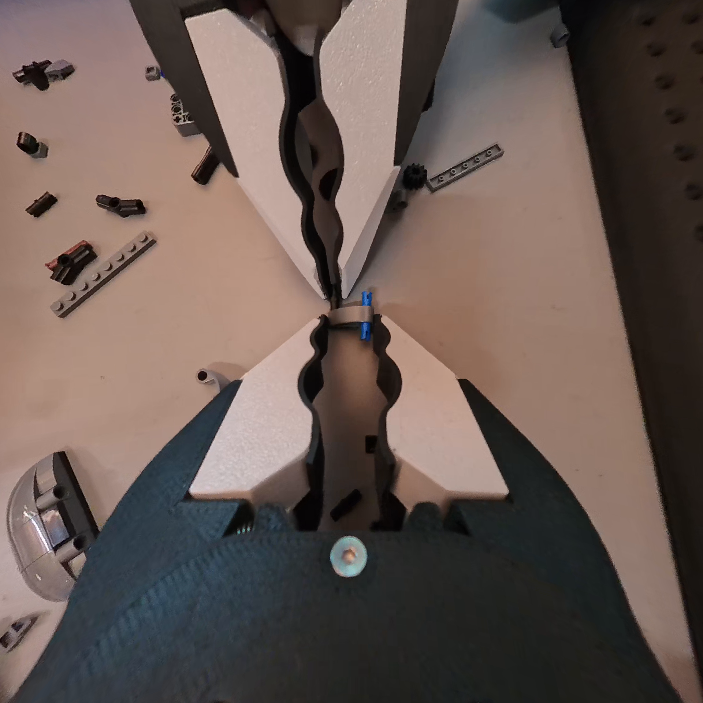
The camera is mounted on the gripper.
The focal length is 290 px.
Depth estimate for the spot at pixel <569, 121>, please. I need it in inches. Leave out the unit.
6.9
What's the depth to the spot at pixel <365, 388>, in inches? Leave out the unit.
5.8
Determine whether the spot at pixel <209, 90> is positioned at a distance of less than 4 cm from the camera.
no
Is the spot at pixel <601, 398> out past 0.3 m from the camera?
no
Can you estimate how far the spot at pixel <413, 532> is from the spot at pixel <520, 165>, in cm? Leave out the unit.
20.2
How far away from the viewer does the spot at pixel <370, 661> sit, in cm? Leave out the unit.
3.9
